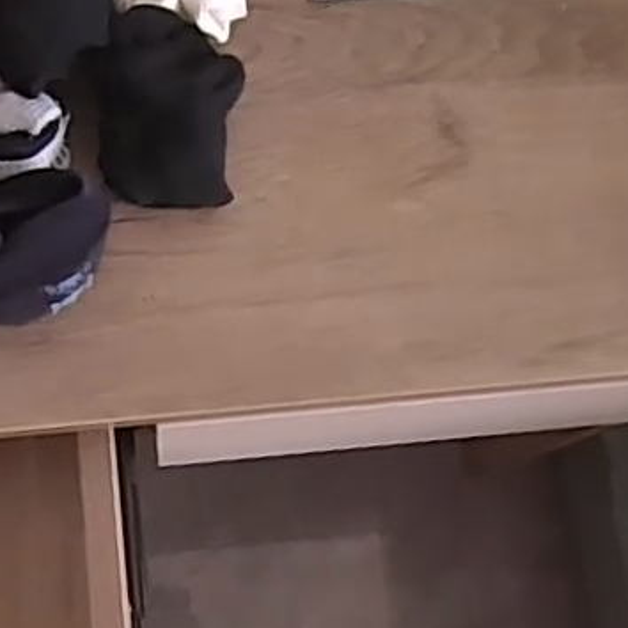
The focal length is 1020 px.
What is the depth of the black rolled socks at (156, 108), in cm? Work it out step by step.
Opposite edges: (164, 9), (164, 210)
Physical span ≈ 9.3 cm
Apparent span = 210 - 9 = 201 px
Distance from the camera = focal length × physical span / apparent span = 1020 × 9.3 / 201 = 47.2 cm
